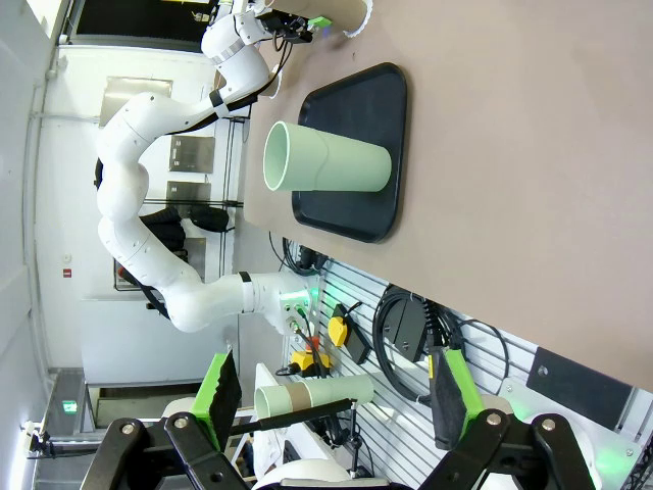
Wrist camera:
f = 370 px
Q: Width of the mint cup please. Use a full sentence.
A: Measured across, the mint cup comes to 7.5 cm.
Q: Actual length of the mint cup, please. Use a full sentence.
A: In real life, the mint cup is about 17.3 cm long.
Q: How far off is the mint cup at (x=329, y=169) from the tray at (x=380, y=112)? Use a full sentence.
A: Going straight from the tray to the mint cup covers 14.5 cm.
